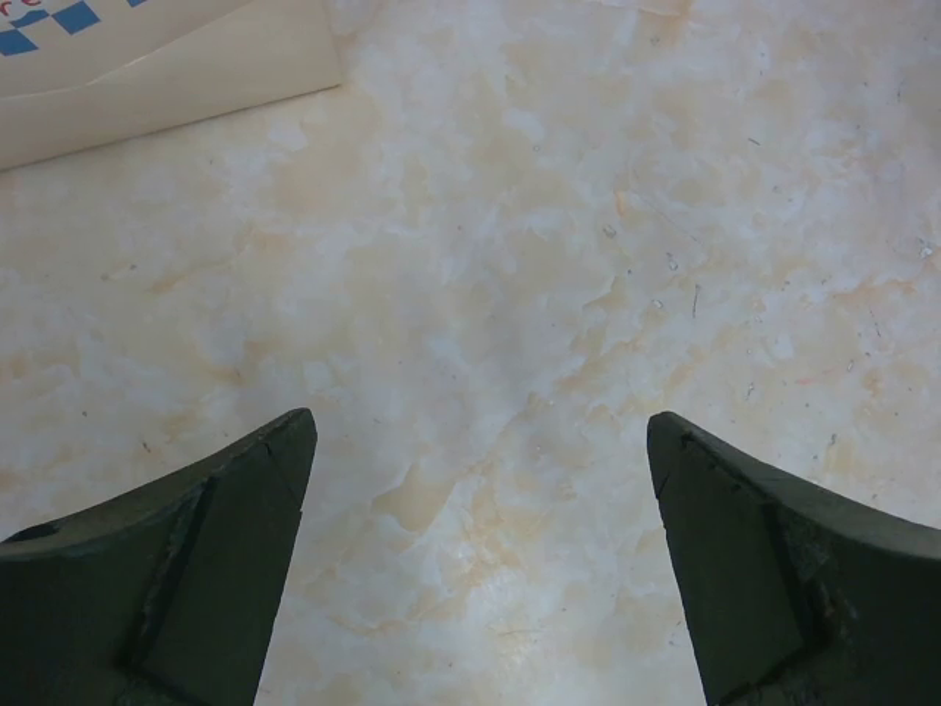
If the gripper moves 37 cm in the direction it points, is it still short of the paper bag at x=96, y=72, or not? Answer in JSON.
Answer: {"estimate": false}
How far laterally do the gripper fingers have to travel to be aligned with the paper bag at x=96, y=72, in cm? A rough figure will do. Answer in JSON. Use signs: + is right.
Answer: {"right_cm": -16}
